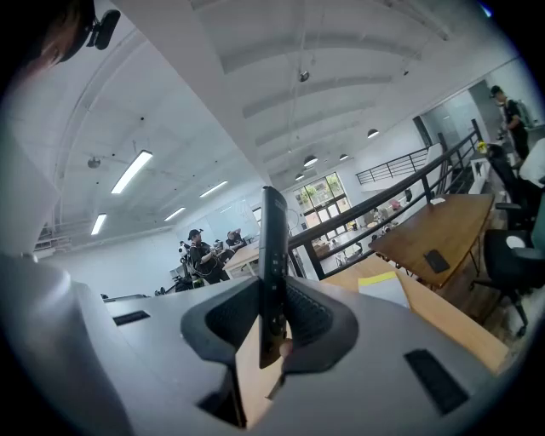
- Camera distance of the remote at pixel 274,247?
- Estimated at 10.8 cm.
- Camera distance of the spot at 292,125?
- Estimated at 355.7 cm.
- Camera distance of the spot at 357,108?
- Estimated at 326.5 cm.
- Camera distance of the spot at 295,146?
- Estimated at 483.2 cm.
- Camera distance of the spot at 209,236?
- Estimated at 521.1 cm.
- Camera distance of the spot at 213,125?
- Estimated at 249.0 cm.
